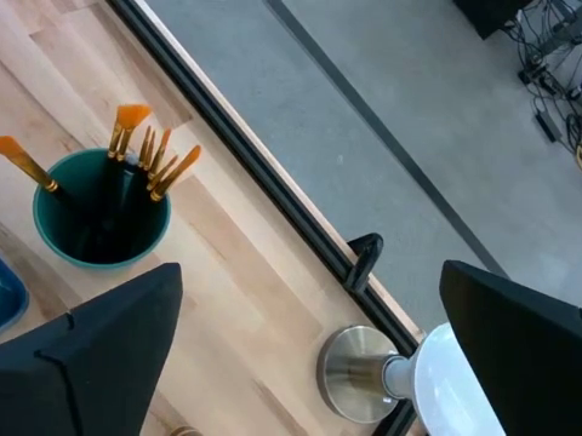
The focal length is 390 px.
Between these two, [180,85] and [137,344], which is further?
[180,85]

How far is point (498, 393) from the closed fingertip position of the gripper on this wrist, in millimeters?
48

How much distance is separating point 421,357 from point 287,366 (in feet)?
0.546

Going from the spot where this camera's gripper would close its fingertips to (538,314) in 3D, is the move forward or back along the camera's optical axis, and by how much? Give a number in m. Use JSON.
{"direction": "back", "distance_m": 0.035}

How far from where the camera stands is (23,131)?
1.231 feet

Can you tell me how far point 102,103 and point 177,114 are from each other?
0.079 metres

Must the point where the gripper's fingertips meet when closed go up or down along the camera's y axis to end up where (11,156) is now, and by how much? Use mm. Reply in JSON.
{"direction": "up", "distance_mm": 53}

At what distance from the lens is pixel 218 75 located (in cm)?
152.0

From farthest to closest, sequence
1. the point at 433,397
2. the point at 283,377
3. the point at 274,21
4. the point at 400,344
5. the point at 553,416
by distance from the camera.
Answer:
the point at 274,21
the point at 400,344
the point at 283,377
the point at 433,397
the point at 553,416

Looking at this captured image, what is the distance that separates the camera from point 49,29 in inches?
16.31

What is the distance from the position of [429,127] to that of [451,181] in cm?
28.4

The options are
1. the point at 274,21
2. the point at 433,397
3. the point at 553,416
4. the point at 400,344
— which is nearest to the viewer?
the point at 553,416

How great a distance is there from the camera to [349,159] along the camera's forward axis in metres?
1.666

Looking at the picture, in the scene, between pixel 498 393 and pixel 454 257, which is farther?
pixel 454 257

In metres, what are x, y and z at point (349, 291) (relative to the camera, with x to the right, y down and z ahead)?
(0.069, 0.086, 0.468)

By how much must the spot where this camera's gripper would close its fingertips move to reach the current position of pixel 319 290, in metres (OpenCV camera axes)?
(0.024, 0.065, 0.345)

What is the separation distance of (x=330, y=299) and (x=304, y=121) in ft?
4.168

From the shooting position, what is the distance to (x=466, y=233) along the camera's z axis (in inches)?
71.73

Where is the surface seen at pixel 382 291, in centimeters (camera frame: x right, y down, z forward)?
(11.0, 8.8, 47.7)

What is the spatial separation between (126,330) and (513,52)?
2.969 metres

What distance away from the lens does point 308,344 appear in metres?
0.429

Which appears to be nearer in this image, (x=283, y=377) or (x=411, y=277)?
(x=283, y=377)

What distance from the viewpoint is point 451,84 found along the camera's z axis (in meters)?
2.113

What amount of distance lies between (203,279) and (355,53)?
1745 millimetres

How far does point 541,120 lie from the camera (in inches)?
91.87

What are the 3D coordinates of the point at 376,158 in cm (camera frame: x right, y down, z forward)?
(37.3, -26.3, 173.2)

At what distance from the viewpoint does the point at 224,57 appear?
155.9cm
